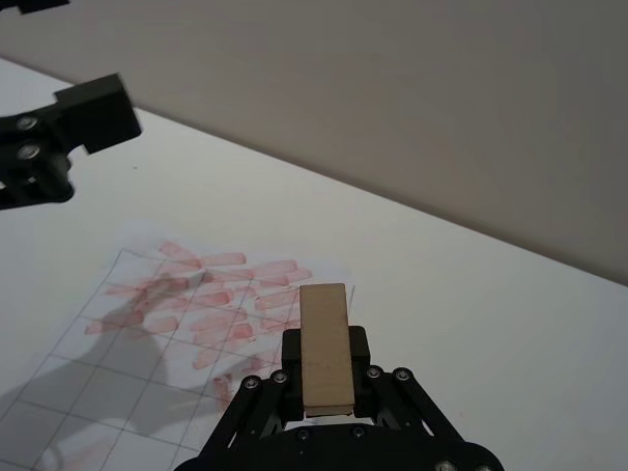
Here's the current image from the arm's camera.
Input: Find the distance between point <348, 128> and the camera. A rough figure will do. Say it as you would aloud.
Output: three hundred seventy-three millimetres
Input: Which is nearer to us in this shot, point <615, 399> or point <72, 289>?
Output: point <615, 399>
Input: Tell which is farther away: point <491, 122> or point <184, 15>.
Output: point <184, 15>
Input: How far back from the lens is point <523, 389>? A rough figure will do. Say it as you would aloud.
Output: two hundred seventy-five millimetres
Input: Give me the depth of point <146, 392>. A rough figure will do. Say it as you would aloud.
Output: two hundred seventy-two millimetres
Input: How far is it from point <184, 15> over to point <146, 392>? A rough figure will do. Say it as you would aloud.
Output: three hundred thirty millimetres
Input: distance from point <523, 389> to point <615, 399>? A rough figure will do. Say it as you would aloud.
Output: fifty-eight millimetres
